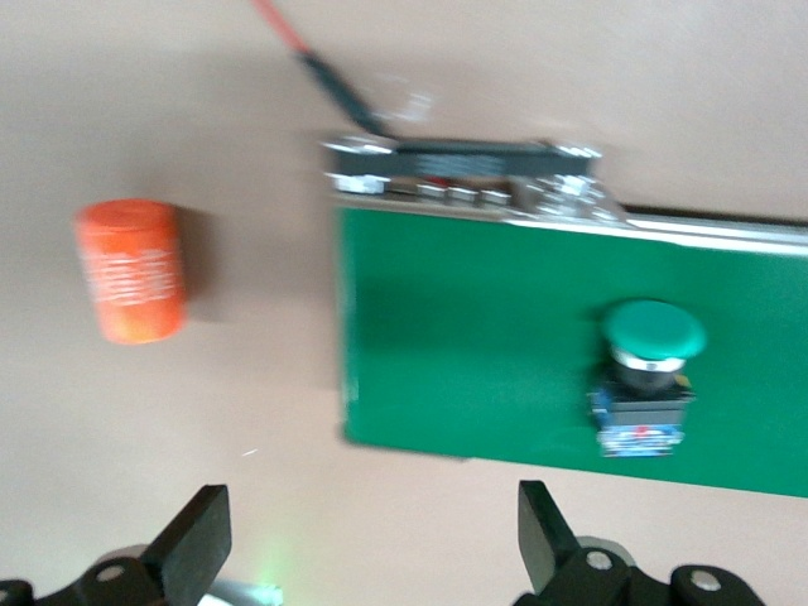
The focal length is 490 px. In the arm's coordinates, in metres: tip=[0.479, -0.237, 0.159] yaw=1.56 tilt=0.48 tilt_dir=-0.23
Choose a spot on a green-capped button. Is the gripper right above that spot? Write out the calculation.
Green-capped button: at (649, 328)
Spot straight below the gripper: (409, 324)
Error right in the picture ≈ 0.112 m
Error up in the picture ≈ 0.012 m
Picture right, in the arm's axes = (cos(yaw), sin(yaw)) = (cos(1.56), sin(1.56)) = (0.011, 1.000)
Picture up, in the arm's axes = (-sin(yaw), cos(yaw)) = (-1.000, 0.011)
Move = error right * picture right + error up * picture up = 0.112 * (0.011, 1.000) + 0.012 * (-1.000, 0.011) = (-0.011, 0.112) m
Target = tip + move = (0.479, -0.237) + (-0.011, 0.112) = (0.468, -0.125) m
Distance to move = sqrt((-0.011)^2 + 0.112^2) = 0.113 m
Lined up (within 0.02 m)? 0.113 >= 0.02, so no
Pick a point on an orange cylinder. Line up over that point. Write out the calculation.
Orange cylinder: at (128, 236)
Spot straight below the gripper: (409, 324)
Error right in the picture ≈ -0.161 m
Error up in the picture ≈ 0.032 m
Picture right, in the arm's axes = (cos(yaw), sin(yaw)) = (cos(1.56), sin(1.56)) = (0.011, 1.000)
Picture up, in the arm's axes = (-sin(yaw), cos(yaw)) = (-1.000, 0.011)
Move = error right * picture right + error up * picture up = -0.161 * (0.011, 1.000) + 0.032 * (-1.000, 0.011) = (-0.034, -0.161) m
Target = tip + move = (0.479, -0.237) + (-0.034, -0.161) = (0.445, -0.398) m
Distance to move = sqrt((-0.034)^2 + (-0.161)^2) = 0.165 m
Lined up before moving (within 0.02 m)? 0.165 >= 0.02, so no
